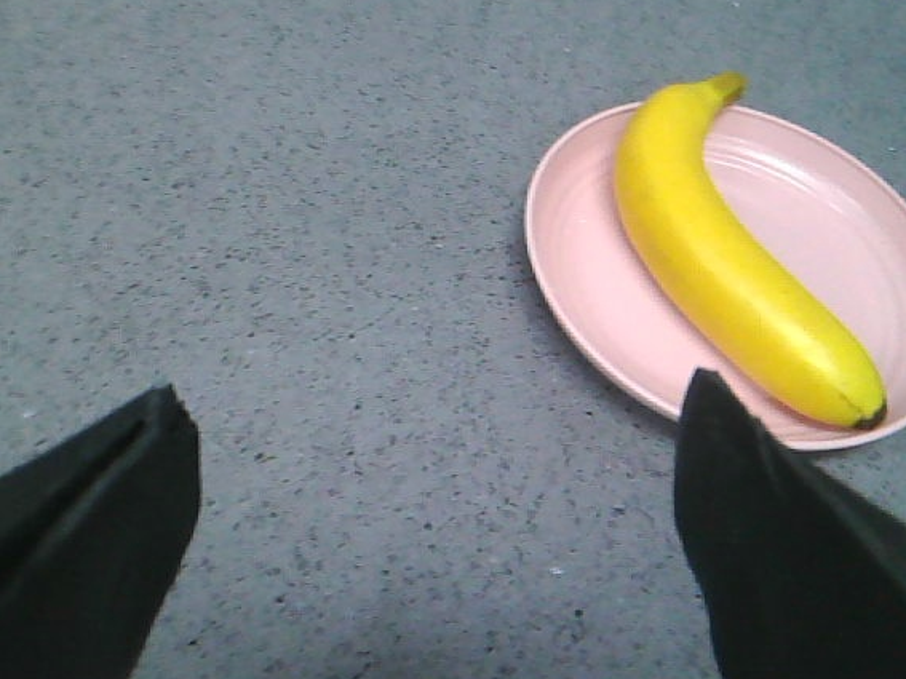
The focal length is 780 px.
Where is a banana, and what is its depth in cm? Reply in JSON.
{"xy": [702, 256], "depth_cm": 33.1}
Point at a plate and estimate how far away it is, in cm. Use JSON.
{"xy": [826, 216], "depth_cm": 40.1}
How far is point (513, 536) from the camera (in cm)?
28.9
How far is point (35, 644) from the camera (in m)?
0.07
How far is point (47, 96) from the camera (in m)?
0.40
